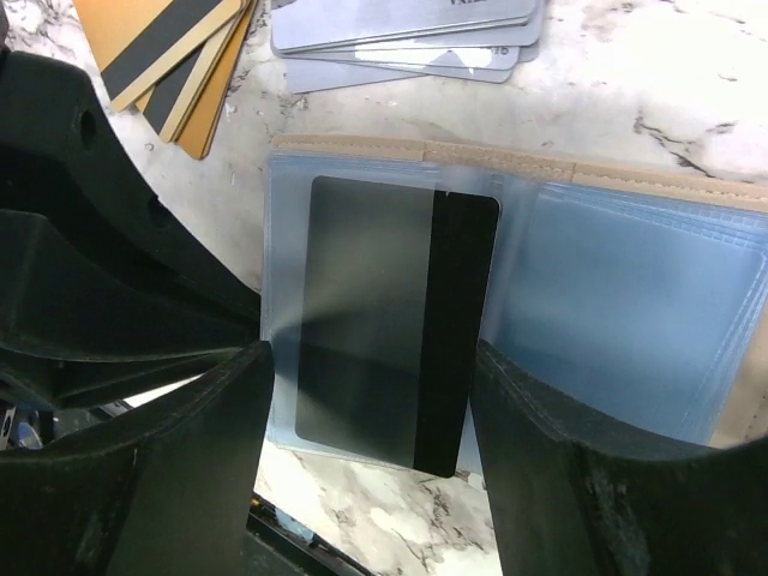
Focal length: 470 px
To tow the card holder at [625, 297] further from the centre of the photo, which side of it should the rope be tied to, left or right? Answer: right
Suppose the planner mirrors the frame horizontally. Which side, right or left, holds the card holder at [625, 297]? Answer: left
